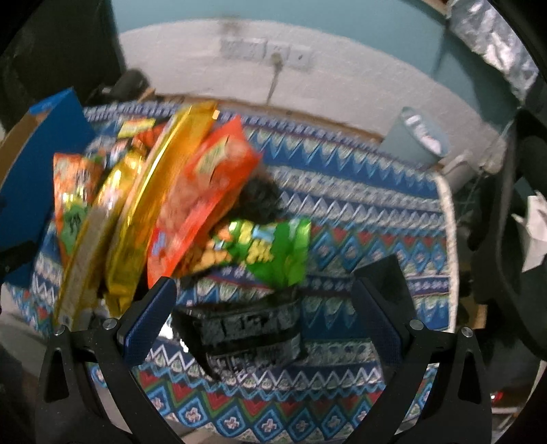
the surface at <186, 163> z-depth: 13.3 centimetres
d(the surface at <245, 149>, the surface at <309, 129>): 20.0 centimetres
depth to the surface at <245, 149>: 11.8 centimetres
estimated depth of the surface at <309, 129>: 28.0 centimetres
